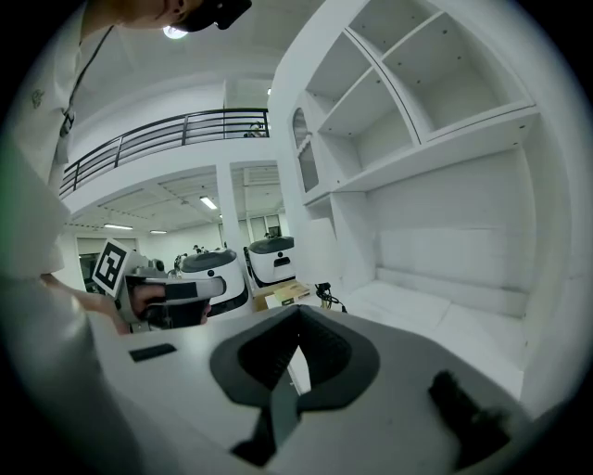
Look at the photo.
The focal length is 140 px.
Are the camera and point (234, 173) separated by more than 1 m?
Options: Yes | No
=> Yes
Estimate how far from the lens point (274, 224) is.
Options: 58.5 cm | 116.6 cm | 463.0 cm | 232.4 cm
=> 463.0 cm
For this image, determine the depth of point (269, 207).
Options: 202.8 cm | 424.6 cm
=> 424.6 cm
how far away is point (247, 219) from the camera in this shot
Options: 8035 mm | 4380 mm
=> 4380 mm
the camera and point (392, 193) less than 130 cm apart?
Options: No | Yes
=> Yes
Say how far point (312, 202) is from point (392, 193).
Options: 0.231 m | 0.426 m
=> 0.426 m
